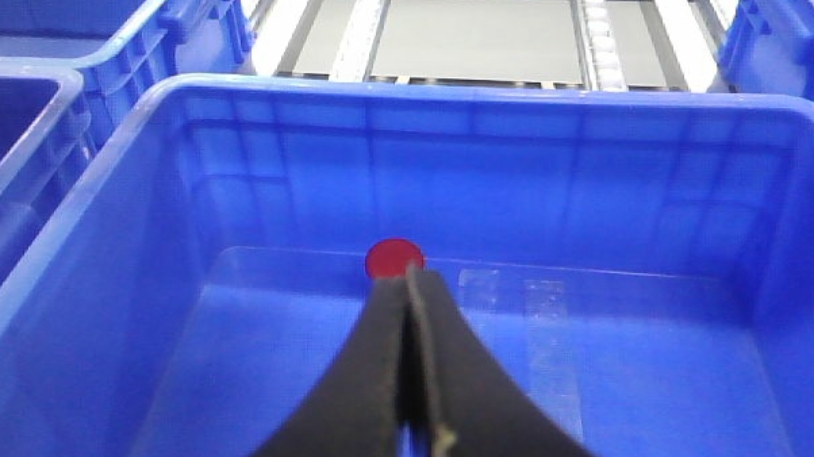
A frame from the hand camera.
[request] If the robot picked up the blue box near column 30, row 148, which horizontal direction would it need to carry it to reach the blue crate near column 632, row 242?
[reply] Right.
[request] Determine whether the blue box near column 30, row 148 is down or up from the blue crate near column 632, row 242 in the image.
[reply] Up.
